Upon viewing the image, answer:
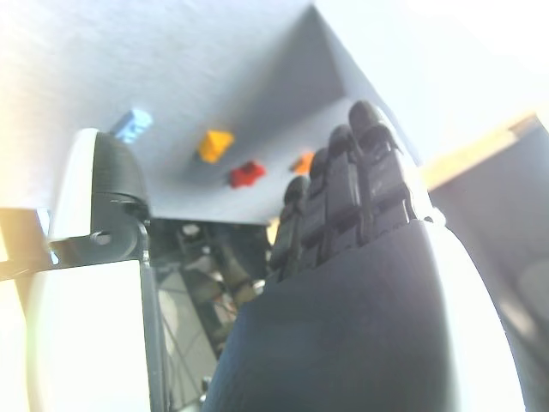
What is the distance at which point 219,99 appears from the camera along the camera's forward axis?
28.6 centimetres

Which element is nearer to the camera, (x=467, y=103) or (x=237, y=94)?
(x=467, y=103)

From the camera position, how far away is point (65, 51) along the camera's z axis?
7.04 inches

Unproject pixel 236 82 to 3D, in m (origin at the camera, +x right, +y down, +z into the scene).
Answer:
(-0.056, -0.134, 0.278)

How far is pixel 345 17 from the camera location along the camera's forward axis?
22.4cm

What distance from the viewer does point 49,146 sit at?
0.239m

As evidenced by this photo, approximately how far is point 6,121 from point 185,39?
14.5 centimetres

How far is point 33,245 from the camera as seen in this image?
0.472 m

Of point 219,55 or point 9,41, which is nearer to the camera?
point 9,41

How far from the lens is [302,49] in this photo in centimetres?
28.0

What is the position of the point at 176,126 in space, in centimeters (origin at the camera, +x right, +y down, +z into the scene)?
(-12.2, -9.6, 29.4)

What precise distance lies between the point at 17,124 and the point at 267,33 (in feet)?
0.684

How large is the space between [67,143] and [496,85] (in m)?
0.339

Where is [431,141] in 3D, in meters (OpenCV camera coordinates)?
(0.095, -0.054, 0.195)

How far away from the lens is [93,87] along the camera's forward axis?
0.211m

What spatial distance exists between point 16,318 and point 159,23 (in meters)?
0.488

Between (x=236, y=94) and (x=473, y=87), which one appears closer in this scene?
(x=473, y=87)

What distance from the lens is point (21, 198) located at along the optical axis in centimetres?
27.8

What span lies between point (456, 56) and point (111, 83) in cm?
25.4

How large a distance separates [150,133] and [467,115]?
0.279 meters

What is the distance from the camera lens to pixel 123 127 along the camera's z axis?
9.92 inches
